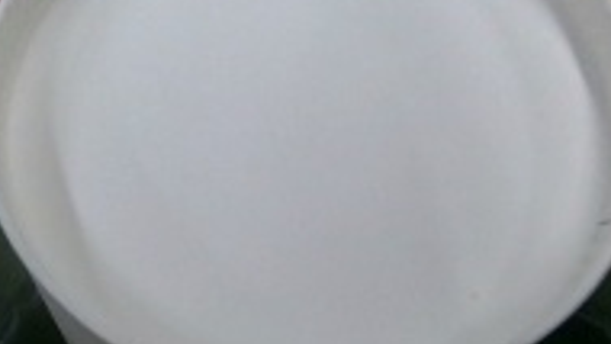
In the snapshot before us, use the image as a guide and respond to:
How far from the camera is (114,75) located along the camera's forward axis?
7.3cm

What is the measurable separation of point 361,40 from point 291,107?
11 millimetres

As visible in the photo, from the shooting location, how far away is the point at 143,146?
7.0 cm

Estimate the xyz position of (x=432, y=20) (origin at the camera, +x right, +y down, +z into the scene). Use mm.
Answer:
(13, -16, 78)

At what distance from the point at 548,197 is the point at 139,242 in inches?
1.55

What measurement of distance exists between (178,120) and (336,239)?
2.0 cm

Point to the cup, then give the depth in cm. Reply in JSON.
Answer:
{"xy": [297, 155], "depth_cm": 7.0}

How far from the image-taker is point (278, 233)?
0.067m

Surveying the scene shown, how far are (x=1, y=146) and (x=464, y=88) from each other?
0.155 feet

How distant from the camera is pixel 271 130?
0.071 meters

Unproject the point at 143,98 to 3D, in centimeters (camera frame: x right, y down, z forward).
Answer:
(-1.7, -0.8, 7.2)

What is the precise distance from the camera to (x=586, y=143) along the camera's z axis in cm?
7.3

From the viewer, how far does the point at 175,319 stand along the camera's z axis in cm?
6.2

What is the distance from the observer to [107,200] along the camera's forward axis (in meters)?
0.067

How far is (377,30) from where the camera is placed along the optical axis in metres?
0.077
